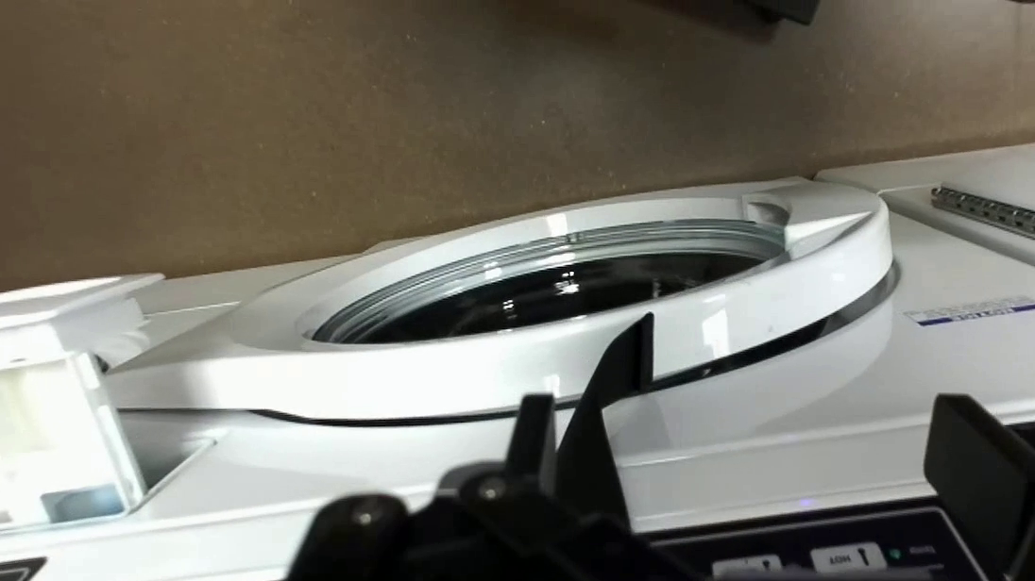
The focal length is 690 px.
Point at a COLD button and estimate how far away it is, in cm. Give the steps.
Position in the image: (850, 557)
Endpoints: (811, 559), (883, 555)
Size in the image = √((883 - 811)² + (559 - 555)²) = 72 px
Physical size ≈ 2.4 cm
Distance = focal length × physical size / size in the image = 690 × 2.4 / 72 = 23.0 cm
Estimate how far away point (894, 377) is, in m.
0.353
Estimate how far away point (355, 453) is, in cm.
36.2
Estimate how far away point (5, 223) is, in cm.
113.0
